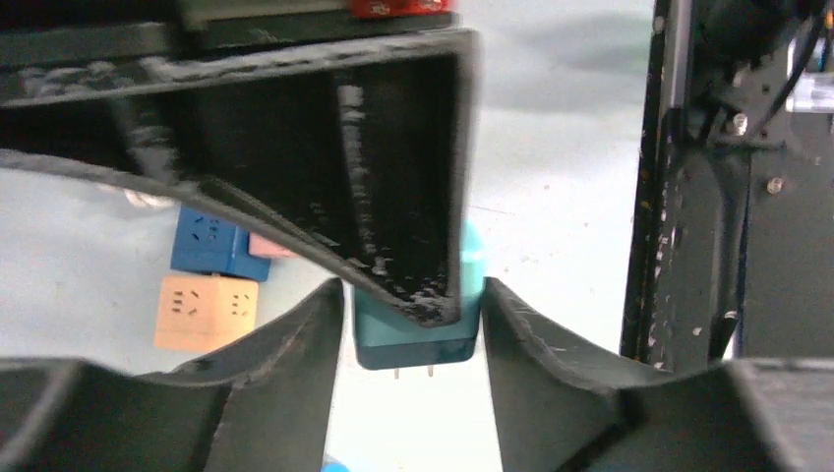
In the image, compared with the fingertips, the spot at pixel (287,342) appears lower.
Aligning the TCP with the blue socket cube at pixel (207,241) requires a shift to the left.
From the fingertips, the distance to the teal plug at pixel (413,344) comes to 22 millimeters.
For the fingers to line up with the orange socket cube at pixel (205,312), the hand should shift 159 millimeters left.
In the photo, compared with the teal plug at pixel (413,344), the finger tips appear higher.
